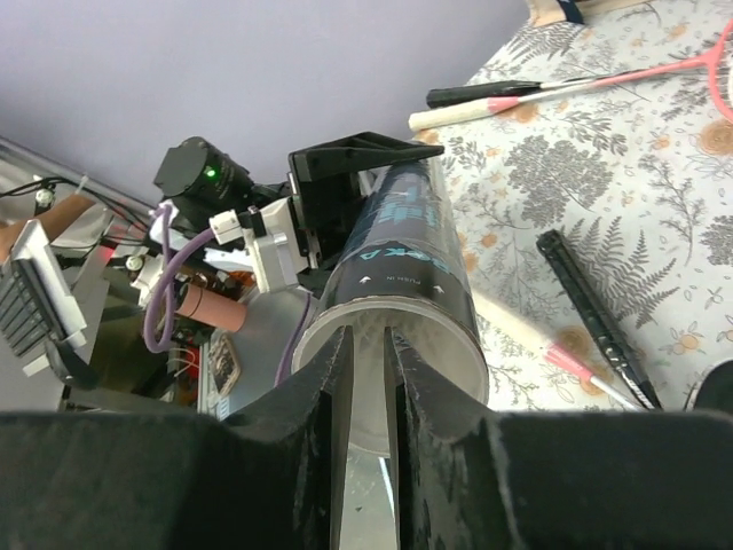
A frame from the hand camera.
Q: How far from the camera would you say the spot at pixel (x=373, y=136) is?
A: 38.6 cm
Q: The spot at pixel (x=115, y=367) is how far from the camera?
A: 291.5 cm
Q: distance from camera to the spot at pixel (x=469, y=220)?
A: 60.0 cm
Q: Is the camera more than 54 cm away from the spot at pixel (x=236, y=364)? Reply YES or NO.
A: YES
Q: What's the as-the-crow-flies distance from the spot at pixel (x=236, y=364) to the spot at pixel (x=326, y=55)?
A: 58.9 cm
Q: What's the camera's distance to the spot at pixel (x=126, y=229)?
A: 80.6 cm
